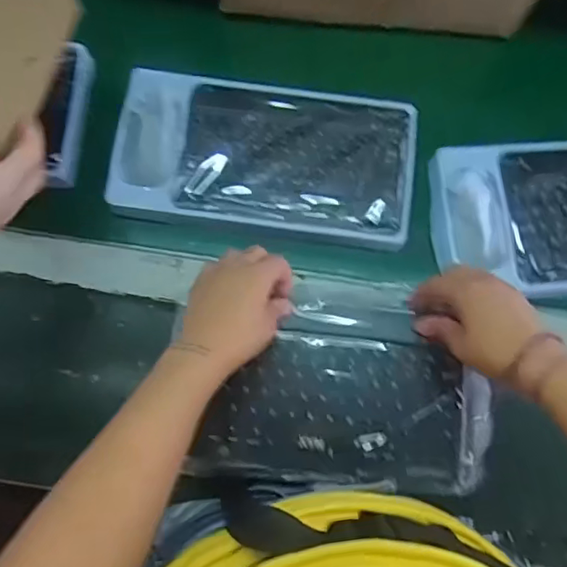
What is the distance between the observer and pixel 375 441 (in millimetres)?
493

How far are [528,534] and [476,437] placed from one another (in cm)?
13.4

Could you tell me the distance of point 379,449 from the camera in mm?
493

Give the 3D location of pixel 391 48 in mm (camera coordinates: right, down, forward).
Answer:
(173, -378, 915)

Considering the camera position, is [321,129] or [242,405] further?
[321,129]

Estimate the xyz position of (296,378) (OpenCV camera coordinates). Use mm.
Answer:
(11, 84, 506)

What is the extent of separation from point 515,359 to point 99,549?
0.306 meters

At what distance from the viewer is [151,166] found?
620mm

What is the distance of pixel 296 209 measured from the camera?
24.05 inches

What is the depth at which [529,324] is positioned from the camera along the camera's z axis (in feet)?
1.410

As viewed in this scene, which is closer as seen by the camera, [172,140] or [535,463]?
[535,463]

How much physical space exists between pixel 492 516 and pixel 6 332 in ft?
1.699

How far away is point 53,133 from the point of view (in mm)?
624

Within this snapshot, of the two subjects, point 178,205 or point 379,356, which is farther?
point 178,205

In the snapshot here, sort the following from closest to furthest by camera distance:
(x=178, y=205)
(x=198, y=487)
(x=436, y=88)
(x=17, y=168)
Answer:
(x=17, y=168), (x=198, y=487), (x=178, y=205), (x=436, y=88)

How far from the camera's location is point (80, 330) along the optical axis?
0.598 metres

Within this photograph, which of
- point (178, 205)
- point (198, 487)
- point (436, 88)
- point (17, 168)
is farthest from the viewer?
point (436, 88)

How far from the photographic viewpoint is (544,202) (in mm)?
621

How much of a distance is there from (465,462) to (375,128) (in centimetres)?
36.6

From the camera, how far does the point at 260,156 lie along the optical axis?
623 millimetres

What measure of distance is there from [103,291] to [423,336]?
0.340m

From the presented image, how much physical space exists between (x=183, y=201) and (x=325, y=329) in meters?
0.218

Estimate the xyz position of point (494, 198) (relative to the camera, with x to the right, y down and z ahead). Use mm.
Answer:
(228, -92, 616)
